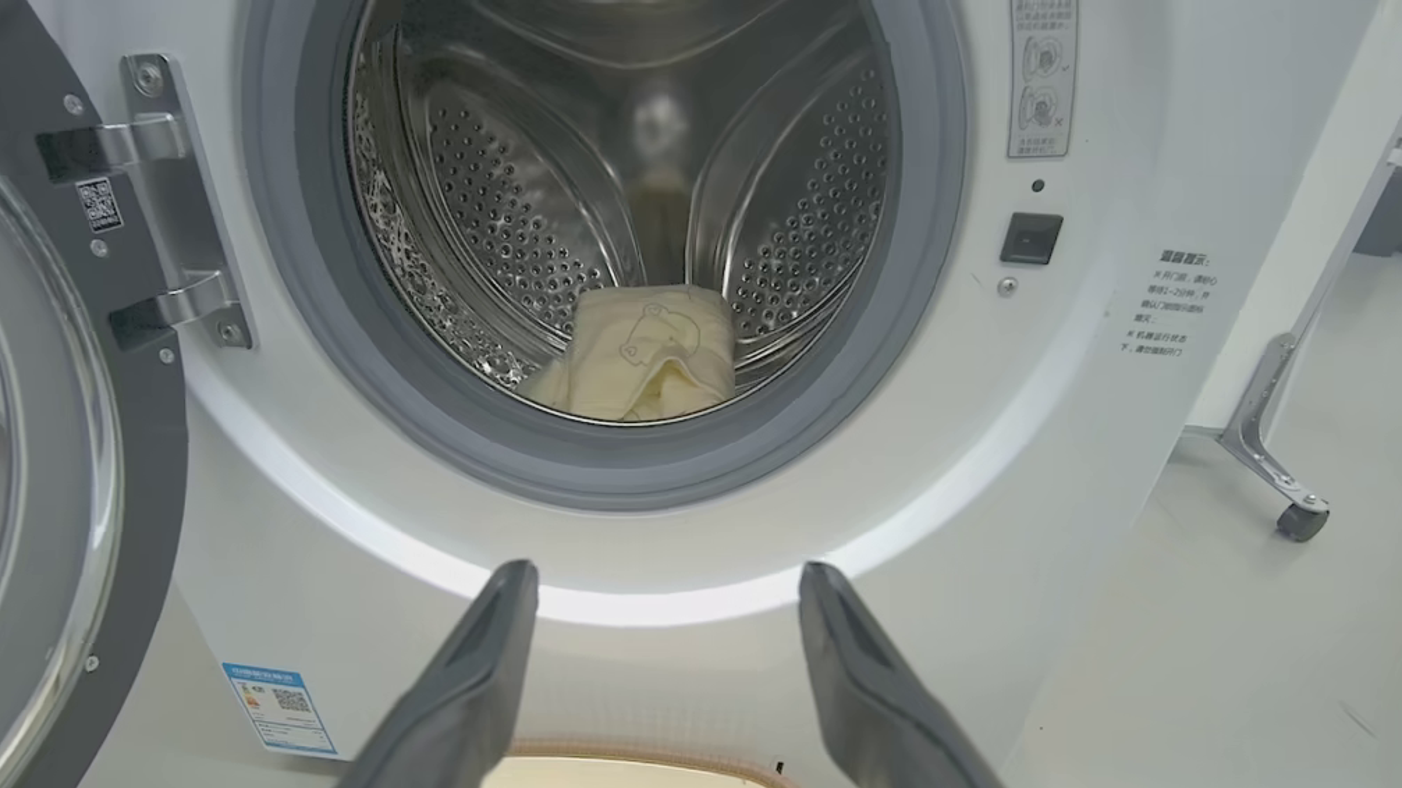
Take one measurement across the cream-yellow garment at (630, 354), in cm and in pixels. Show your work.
True size ≈ 13.4 cm
Edge pixels: (563, 357), (732, 350)
Apparent size = √((732 - 563)² + (357 - 350)²) = 169 px
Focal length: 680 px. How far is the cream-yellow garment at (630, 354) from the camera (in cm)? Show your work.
Depth = focal length · true size / apparent size = 680 · 13.4 / 169 = 53.9 cm
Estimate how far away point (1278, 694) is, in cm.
68.1
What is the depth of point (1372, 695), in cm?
68.2
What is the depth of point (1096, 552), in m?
0.362
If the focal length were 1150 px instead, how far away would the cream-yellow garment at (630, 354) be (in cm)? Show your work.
Depth = focal length · true size / apparent size = 1150 · 13.4 / 169 = 91.2 cm
